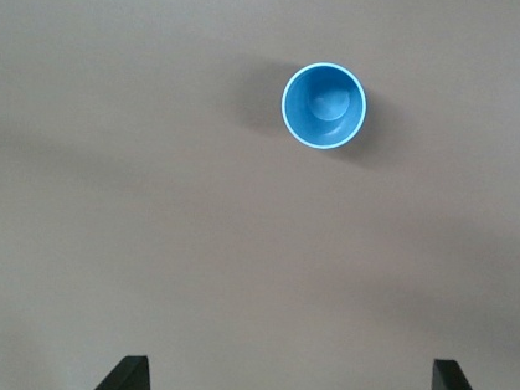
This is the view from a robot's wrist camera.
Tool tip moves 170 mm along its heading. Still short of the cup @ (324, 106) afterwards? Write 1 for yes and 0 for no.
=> 1
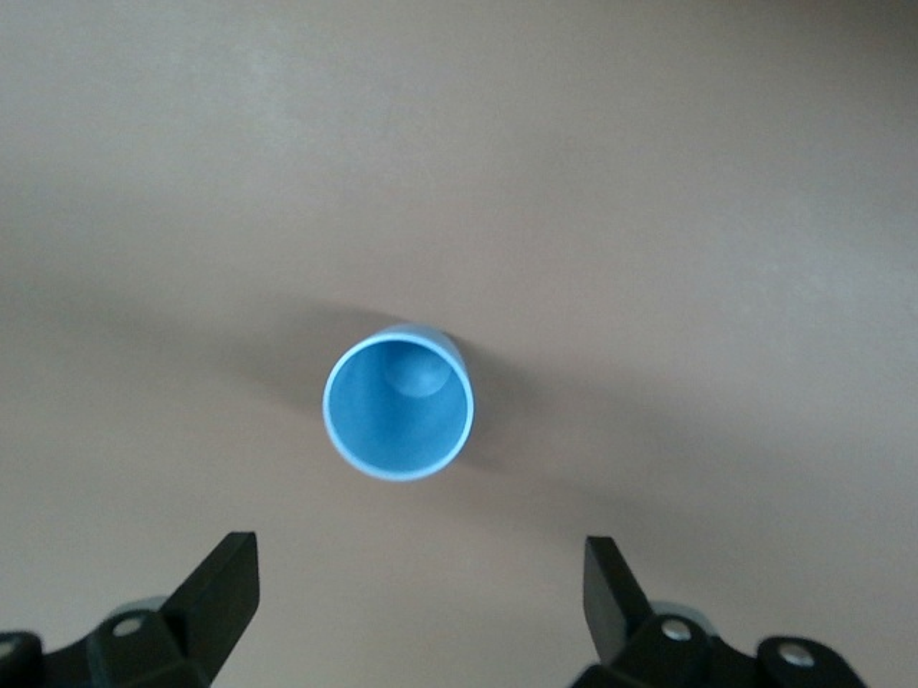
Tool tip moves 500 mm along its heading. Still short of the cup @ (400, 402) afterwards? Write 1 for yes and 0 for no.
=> 0
